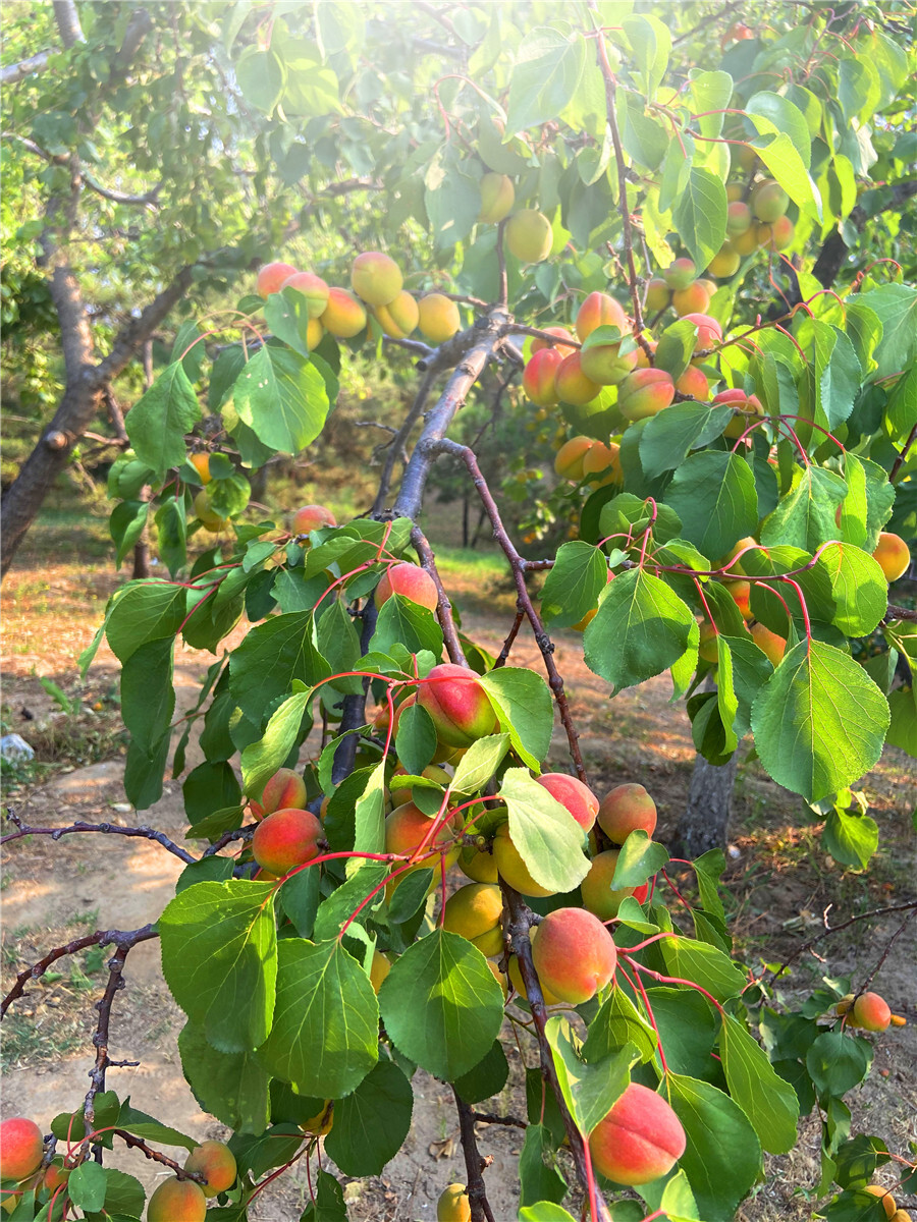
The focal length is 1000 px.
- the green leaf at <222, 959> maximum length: 8.5 centimetres
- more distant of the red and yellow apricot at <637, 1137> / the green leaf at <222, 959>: The green leaf
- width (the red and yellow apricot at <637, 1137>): 4.1 centimetres
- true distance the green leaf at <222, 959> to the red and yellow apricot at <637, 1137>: 21.2 centimetres
